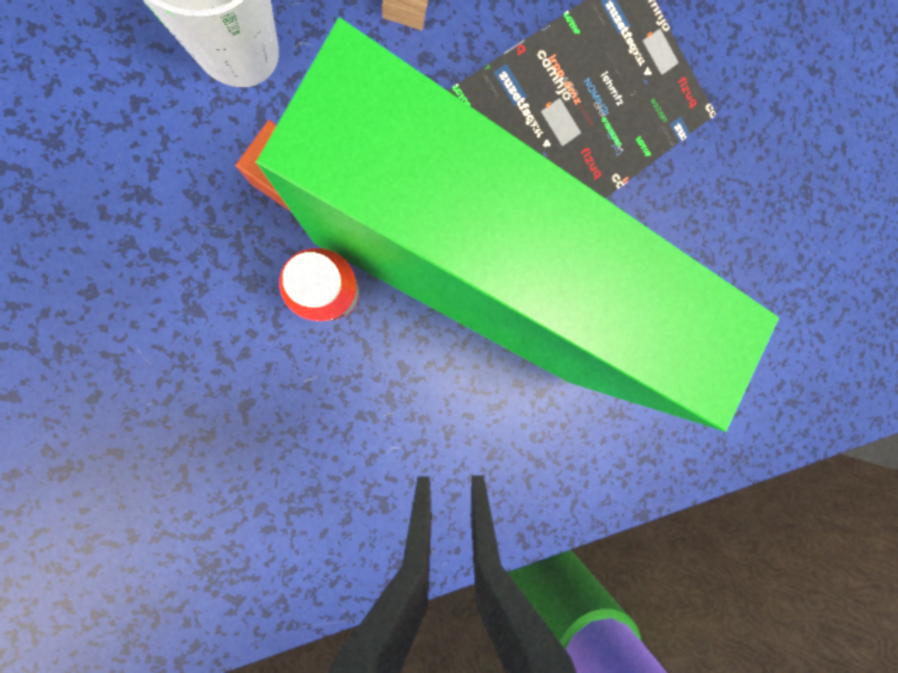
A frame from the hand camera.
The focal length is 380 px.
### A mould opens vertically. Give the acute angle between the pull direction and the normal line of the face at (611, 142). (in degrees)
0 deg

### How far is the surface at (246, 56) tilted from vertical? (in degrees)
6 deg

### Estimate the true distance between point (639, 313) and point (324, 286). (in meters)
0.17 meters

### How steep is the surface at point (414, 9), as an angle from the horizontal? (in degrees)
90 deg

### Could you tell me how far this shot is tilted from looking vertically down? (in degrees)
12 deg

